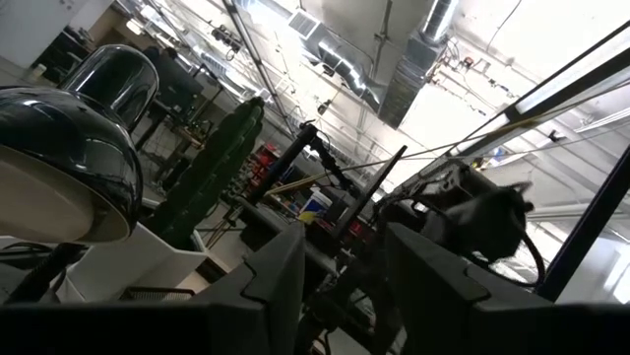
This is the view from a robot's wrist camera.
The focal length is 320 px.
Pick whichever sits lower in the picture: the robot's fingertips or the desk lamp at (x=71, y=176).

the robot's fingertips

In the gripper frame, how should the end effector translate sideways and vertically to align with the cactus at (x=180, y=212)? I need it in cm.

left: 19.8 and down: 13.3

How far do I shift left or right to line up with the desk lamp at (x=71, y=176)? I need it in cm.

left: 14.7

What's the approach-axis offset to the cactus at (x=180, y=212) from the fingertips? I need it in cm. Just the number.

29.5

